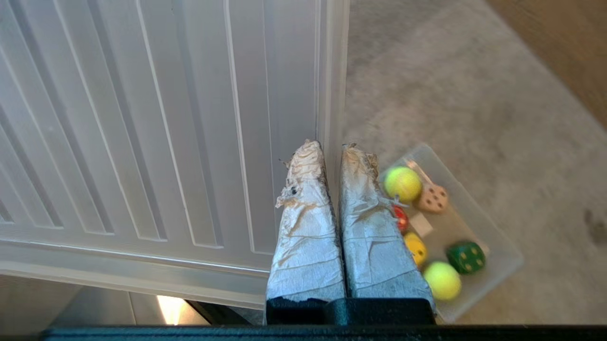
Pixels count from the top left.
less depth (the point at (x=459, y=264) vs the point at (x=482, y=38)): the point at (x=459, y=264)
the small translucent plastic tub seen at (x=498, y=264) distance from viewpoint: 60.1 centimetres
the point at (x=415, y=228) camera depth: 61.4 centimetres
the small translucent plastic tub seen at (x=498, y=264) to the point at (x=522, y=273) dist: 5.1 centimetres
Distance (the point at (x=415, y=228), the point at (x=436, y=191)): 9.1 centimetres
